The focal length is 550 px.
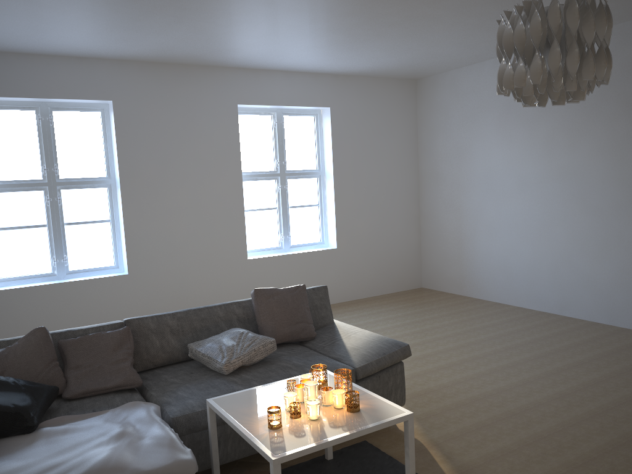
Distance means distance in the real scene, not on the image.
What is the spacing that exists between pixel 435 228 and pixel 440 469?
15.4 ft

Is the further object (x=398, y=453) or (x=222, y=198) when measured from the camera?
(x=222, y=198)

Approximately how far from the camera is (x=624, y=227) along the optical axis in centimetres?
507

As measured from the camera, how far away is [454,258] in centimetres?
697

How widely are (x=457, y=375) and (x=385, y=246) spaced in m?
3.18

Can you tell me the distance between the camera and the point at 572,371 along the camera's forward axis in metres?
4.11

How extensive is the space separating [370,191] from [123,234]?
3080 millimetres

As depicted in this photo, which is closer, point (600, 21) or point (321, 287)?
point (600, 21)

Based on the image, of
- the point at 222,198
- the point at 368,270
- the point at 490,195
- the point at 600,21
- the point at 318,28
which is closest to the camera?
the point at 600,21

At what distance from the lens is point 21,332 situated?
5057mm

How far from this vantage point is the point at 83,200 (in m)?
5.48

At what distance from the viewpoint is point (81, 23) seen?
162 inches

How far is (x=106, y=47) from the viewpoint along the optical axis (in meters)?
4.85

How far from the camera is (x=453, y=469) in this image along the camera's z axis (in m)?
2.83

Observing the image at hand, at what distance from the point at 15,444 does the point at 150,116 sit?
383 cm

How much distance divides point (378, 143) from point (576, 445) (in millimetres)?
4705

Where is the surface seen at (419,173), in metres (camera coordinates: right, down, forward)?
(1.39, -0.98, 7.37)

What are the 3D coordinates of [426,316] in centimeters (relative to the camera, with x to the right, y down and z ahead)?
(120, 77, 595)

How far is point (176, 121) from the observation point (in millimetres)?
5652

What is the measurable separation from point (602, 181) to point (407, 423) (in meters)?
3.94

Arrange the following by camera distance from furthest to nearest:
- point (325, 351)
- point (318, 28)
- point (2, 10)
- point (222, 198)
point (222, 198), point (318, 28), point (2, 10), point (325, 351)

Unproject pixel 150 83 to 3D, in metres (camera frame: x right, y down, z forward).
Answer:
(-1.66, -1.63, 5.49)

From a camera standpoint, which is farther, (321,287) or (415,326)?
(415,326)
